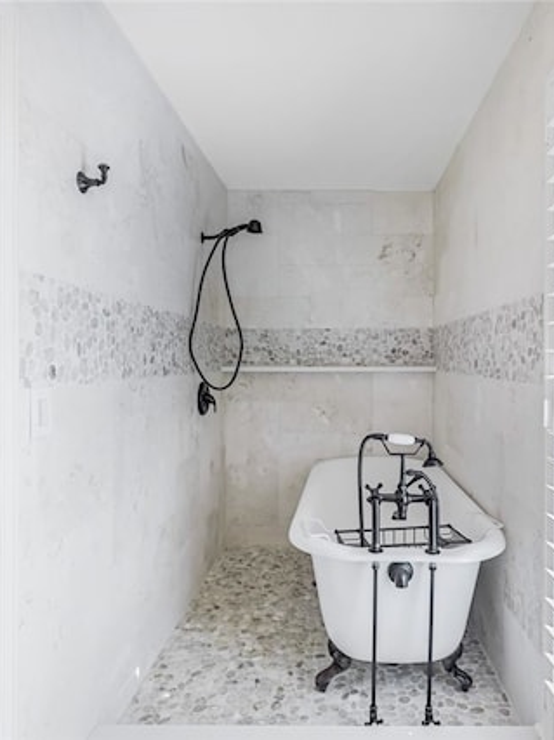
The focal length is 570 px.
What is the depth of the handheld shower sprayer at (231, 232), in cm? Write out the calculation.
Edges: (200, 237), (262, 225)
Physical size ≈ 35.4 cm
Apparent size = √((262 − 200)² + (237 − 225)²) = 63 px
Distance = focal length × physical size ÷ apparent size = 570 × 35.4 ÷ 63 = 320.3 cm
